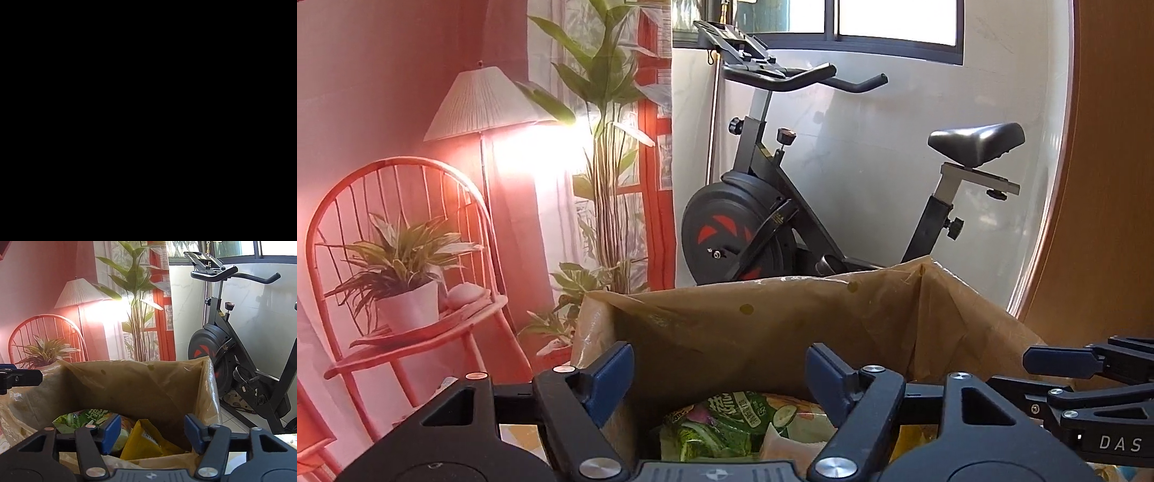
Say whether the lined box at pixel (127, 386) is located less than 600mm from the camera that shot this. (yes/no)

Yes.

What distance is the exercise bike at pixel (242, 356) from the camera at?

941mm.

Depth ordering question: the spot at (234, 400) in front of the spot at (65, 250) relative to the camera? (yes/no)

No.

